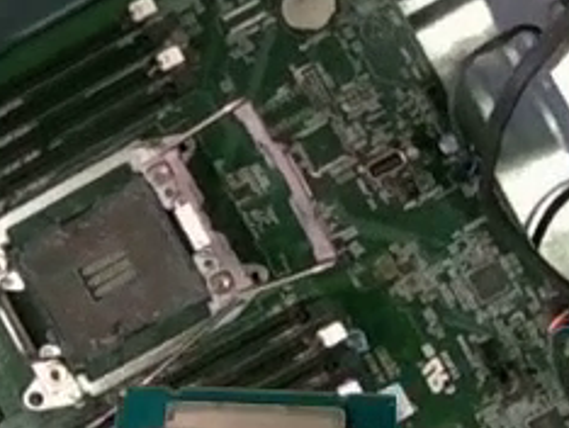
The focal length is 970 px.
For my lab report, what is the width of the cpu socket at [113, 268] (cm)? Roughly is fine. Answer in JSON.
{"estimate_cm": 8}
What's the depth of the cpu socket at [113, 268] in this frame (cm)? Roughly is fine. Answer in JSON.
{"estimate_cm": 36}
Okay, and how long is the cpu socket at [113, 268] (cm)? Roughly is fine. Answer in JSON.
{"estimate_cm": 12}
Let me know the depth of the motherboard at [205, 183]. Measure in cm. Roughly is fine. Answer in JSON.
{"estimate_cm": 36}
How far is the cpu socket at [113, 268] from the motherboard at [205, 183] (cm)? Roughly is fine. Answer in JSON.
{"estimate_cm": 5}
